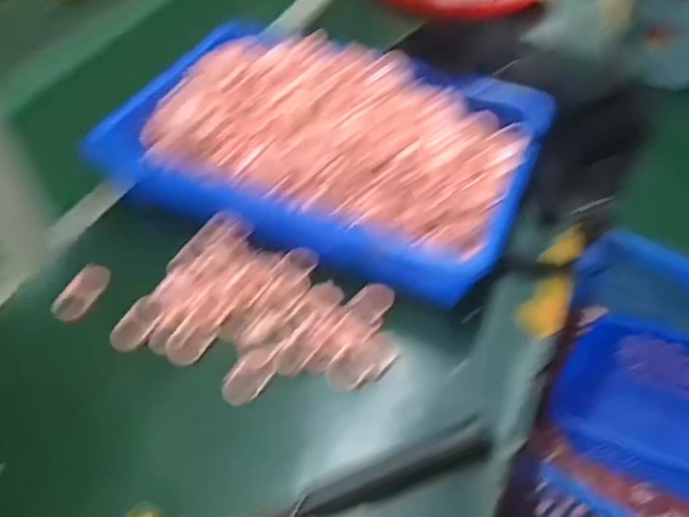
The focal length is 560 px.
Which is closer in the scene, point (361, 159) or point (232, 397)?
point (232, 397)

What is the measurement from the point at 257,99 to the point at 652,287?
788 millimetres

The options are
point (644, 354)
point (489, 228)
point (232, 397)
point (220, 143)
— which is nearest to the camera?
point (232, 397)

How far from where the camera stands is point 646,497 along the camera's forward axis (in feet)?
2.840

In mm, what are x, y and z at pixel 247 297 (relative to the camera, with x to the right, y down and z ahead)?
(-79, 32, 457)

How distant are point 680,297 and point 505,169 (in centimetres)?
66.1

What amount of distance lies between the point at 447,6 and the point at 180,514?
2.333ft

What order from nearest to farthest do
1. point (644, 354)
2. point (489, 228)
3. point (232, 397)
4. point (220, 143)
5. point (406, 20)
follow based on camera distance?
1. point (232, 397)
2. point (489, 228)
3. point (220, 143)
4. point (406, 20)
5. point (644, 354)

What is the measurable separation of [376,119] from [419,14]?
1.322ft

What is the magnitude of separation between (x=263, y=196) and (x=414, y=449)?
0.791ft

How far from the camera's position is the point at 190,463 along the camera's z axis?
54.7 cm

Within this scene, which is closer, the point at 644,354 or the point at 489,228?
the point at 489,228

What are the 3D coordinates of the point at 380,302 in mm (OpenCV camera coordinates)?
(29, 36, 451)

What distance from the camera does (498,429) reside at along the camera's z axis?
0.383m

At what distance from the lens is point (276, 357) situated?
0.422m

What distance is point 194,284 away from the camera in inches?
17.96

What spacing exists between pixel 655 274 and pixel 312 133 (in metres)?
0.750

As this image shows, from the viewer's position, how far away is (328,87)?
493mm

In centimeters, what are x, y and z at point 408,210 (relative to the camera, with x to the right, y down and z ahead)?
(5.4, -4.1, 47.0)

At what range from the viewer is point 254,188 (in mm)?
486

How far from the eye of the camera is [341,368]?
414 mm

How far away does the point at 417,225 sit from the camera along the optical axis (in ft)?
1.547
